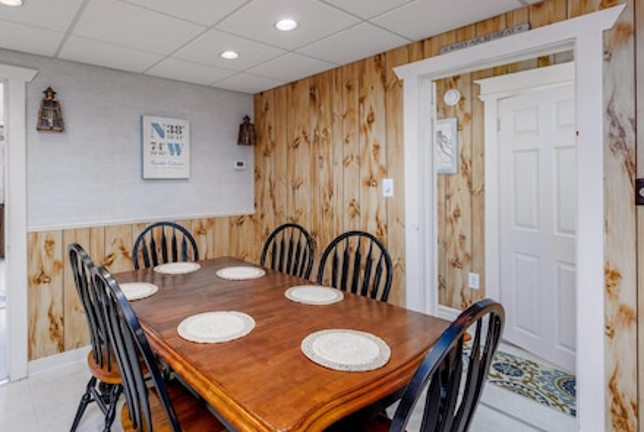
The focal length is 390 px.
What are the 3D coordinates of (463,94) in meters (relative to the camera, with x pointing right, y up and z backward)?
(1.20, 1.07, -3.45)

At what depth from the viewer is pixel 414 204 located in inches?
104

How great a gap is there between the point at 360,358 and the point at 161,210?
2496 mm

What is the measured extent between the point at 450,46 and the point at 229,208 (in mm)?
2372

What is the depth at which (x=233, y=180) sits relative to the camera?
12.3 ft

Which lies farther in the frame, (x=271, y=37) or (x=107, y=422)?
(x=271, y=37)

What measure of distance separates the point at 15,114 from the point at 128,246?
125 centimetres

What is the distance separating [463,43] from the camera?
7.53ft

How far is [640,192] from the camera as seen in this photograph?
185 cm

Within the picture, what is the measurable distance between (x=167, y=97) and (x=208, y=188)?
2.95ft

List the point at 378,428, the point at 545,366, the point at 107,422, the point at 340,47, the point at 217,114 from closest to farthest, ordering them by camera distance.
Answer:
the point at 378,428 < the point at 107,422 < the point at 340,47 < the point at 545,366 < the point at 217,114

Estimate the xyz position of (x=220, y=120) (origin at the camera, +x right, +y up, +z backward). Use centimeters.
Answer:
(-100, 93, -359)

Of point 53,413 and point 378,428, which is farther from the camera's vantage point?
point 53,413

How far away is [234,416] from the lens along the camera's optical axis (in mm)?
1023

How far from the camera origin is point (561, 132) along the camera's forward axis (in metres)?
2.80

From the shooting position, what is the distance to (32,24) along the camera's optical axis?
1917mm

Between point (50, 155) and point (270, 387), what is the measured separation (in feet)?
8.20

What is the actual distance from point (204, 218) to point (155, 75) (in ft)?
4.39

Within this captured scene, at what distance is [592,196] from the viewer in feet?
6.41

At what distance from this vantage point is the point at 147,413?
126 cm

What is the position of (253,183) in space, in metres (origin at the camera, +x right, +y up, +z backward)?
(-0.72, 0.34, -3.92)

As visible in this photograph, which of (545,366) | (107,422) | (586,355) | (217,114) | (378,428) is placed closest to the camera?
(378,428)

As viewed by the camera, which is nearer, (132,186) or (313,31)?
(313,31)
